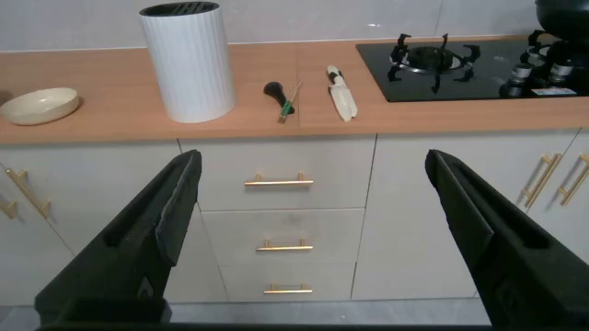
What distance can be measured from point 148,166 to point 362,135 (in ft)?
1.411

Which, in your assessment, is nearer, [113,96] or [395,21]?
[113,96]

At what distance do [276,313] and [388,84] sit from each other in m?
0.794

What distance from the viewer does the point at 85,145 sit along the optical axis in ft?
1.907

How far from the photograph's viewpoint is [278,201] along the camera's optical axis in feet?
2.221

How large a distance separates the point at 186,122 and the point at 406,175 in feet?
1.477

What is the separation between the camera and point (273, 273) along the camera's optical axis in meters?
0.853

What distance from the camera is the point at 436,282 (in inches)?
35.16

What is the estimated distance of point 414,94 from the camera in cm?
63.9

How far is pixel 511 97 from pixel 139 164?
0.775 m

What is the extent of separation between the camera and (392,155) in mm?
599

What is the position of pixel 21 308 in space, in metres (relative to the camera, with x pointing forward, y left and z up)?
(1.084, 0.986, -0.516)

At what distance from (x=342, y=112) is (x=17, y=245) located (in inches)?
37.07

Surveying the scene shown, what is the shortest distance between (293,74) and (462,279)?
756 millimetres

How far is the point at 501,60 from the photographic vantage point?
0.788 metres

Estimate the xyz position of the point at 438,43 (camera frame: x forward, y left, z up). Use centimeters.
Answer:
(89.1, -42.2, 36.0)

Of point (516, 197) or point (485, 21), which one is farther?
point (485, 21)

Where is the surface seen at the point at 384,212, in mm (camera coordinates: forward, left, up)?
(702, -206, -111)

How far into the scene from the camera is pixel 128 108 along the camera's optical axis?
625mm

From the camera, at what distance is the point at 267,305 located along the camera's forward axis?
1.015m

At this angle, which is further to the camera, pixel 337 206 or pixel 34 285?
pixel 34 285
